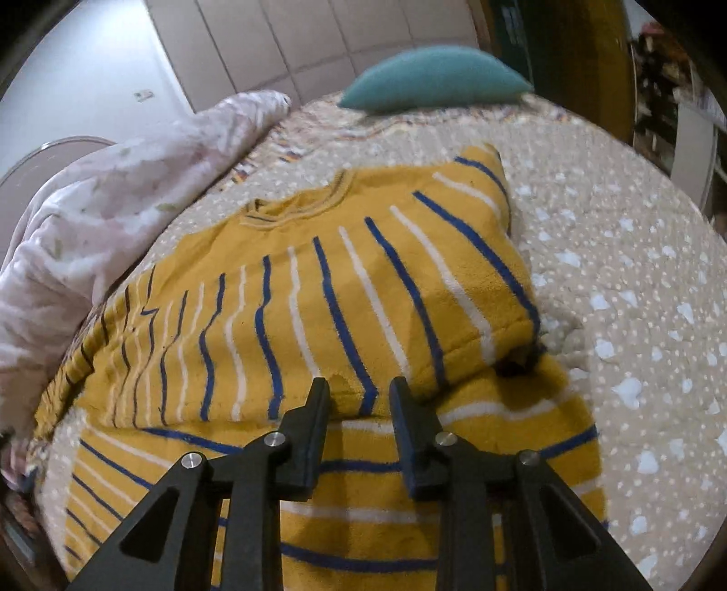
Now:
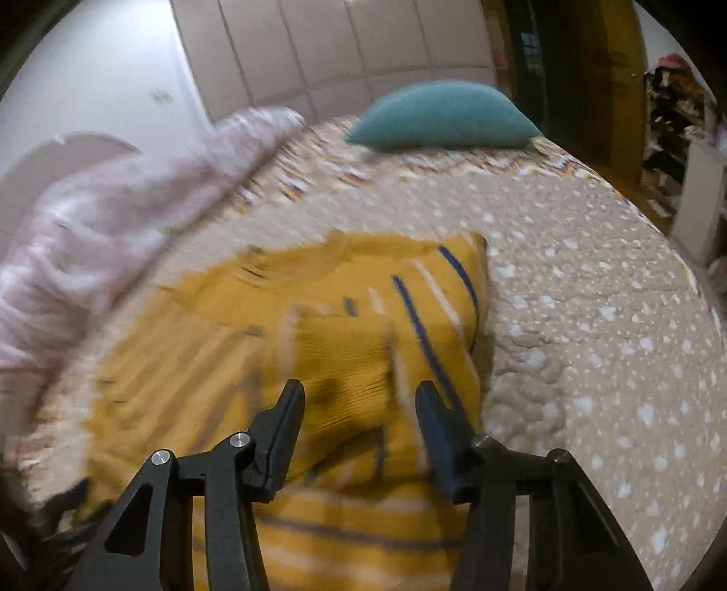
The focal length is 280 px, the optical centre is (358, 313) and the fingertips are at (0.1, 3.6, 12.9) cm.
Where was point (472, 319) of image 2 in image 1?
[506, 205]
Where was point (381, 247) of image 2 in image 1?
[392, 175]
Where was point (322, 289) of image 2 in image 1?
[337, 216]
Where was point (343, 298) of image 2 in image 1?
[362, 218]
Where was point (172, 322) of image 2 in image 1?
[172, 284]
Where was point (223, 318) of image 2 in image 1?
[228, 264]
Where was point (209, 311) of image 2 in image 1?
[212, 263]
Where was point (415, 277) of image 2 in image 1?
[437, 188]
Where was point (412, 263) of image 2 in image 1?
[431, 177]
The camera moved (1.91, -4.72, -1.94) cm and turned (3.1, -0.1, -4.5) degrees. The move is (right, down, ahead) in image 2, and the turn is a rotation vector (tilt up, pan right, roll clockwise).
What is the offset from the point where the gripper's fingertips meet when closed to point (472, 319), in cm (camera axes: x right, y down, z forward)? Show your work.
Match in image 1: (506, 205)
Lens distortion: too large to triangulate
Depth by eye: about 15.0 cm
Right of the camera: about 6.5 cm
Down from the camera: about 0.4 cm
Offset = (right, down, depth) - fingertips = (6.5, 0.4, 15.0) - (0.1, 3.6, 12.9) = (6.4, -3.2, 2.1) cm
Between the fingers? no
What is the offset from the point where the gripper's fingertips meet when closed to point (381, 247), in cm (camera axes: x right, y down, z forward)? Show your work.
Match in image 1: (392, 175)
Lens distortion: too large to triangulate
Depth by eye: about 26.1 cm
Right of the camera: about 2.2 cm
Down from the camera: about -6.3 cm
Offset = (right, down, depth) - fingertips = (2.2, -6.3, 26.1) - (0.1, 3.6, 12.9) = (2.1, -9.9, 13.2) cm
Between the fingers? no
